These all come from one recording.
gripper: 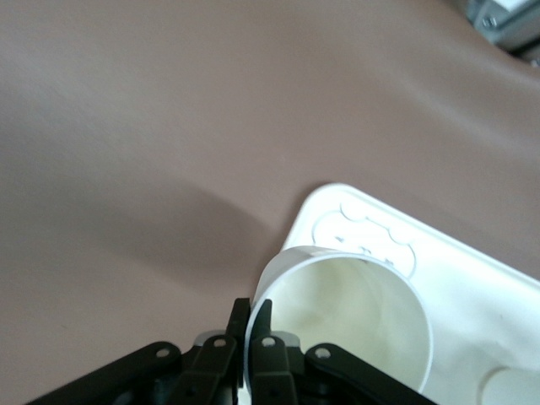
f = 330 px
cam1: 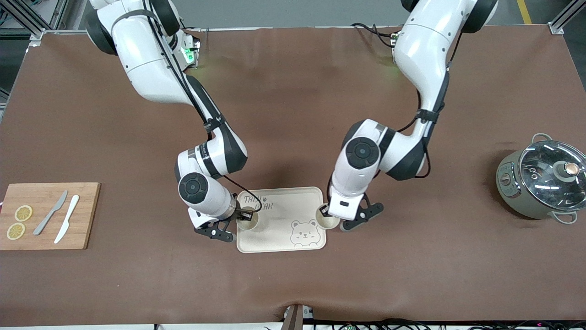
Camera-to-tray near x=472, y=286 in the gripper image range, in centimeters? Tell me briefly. It's about 30.2 cm away.
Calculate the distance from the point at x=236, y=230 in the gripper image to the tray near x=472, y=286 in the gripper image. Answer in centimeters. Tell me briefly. Estimated: 22.5 cm.
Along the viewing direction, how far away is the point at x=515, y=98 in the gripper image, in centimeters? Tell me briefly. That's 30.5 cm.
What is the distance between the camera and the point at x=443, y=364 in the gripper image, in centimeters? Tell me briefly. Looks like 30.2 cm.
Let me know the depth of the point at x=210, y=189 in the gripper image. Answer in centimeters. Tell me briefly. Approximately 27.6 cm.
